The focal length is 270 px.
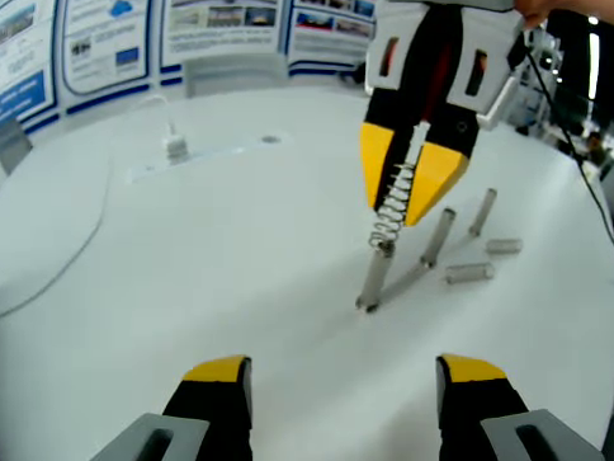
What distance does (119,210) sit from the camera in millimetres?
265

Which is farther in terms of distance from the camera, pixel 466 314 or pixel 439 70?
pixel 466 314

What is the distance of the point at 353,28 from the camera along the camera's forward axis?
198.2 cm

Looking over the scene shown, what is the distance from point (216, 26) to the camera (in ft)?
4.793

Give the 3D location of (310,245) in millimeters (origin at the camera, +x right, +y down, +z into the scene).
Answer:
(3, 13, 238)

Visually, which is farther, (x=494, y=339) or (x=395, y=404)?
(x=494, y=339)

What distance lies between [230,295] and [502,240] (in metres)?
0.278

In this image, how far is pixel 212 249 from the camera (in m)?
0.226

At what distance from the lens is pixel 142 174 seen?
13.13 inches

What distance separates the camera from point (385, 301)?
0.627 feet

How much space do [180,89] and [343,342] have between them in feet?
6.853

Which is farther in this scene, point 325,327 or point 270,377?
point 325,327

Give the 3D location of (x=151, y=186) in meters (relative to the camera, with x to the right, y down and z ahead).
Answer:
(-0.206, -0.058, 0.309)

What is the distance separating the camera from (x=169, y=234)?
238mm

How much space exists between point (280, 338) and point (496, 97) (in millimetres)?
182

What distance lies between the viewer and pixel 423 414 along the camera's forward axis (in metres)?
0.120

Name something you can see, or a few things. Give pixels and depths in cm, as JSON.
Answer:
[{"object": "spring", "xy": [393, 203], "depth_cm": 14.3}]

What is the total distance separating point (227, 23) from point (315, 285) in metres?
2.112
